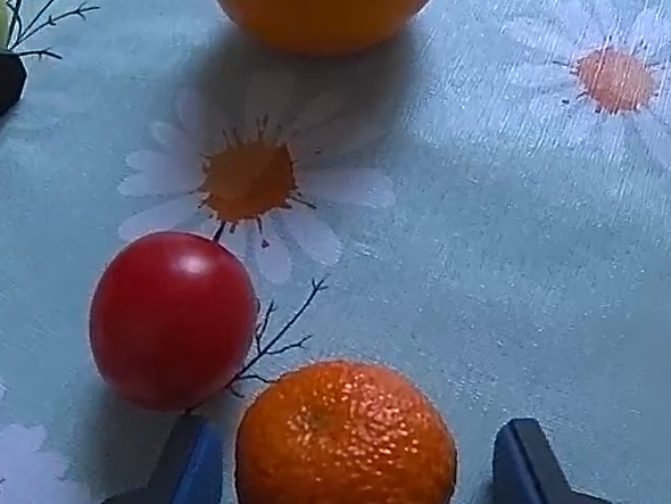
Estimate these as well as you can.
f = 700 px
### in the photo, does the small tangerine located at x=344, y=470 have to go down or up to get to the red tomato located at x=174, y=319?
up

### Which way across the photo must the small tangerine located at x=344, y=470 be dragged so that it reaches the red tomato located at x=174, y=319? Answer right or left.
left

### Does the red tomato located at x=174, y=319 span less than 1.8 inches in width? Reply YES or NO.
YES

